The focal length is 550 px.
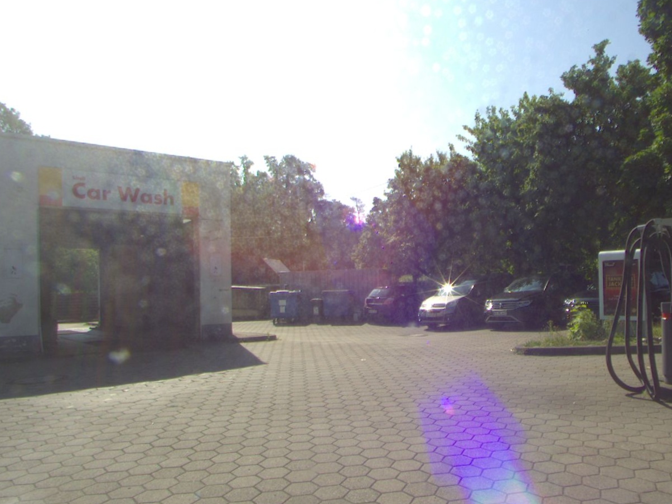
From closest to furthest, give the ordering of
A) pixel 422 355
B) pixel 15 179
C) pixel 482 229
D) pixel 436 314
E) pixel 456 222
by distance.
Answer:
pixel 422 355, pixel 15 179, pixel 436 314, pixel 482 229, pixel 456 222

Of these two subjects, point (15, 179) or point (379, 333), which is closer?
point (15, 179)

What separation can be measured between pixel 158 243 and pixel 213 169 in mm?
2928

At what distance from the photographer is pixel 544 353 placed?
31.0ft

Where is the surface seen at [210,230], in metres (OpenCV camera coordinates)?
(-3.22, -0.52, 14.72)

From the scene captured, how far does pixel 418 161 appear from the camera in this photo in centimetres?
2459

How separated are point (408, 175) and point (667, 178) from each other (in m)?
12.8

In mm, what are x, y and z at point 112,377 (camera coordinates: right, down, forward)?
(-3483, 1917, 8984)

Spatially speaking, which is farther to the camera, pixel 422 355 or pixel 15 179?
pixel 15 179

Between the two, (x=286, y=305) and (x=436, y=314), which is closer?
(x=436, y=314)

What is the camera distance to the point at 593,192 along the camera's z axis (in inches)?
676

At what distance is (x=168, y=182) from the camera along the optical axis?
14.2 metres

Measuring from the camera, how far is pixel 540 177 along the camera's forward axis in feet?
57.4

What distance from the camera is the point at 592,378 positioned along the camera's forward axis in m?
7.20

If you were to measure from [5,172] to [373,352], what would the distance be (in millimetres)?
8523

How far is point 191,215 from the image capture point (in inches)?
570

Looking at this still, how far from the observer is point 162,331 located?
1582 centimetres

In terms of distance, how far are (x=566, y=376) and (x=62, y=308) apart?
3079 centimetres

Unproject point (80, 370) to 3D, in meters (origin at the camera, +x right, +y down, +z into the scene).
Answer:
(-4.28, 1.94, 9.70)

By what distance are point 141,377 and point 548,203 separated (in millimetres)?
13715

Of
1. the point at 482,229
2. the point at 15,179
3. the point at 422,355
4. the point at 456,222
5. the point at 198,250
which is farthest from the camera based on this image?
the point at 456,222

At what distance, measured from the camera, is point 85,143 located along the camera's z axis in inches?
520

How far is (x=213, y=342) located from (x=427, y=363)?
640 centimetres
